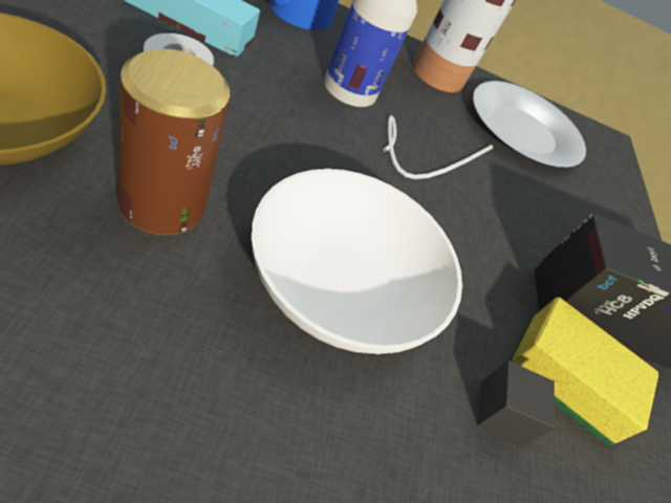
farther from lens, the sponge seen at column 588, row 372 or the plate seen at column 529, row 124: the plate
farther from lens, point column 271, row 323 or point column 425, row 80: point column 425, row 80
farther from lens, point column 261, row 378 or the bowl seen at column 355, row 261: the bowl seen at column 355, row 261
farther from lens, point column 387, row 18 or point column 278, row 275: point column 387, row 18
direct distance point column 387, row 18–the sponge seen at column 588, row 372: 14.6in
point column 568, row 371 observed depth: 15.7in
range to point column 321, row 213: 17.6in
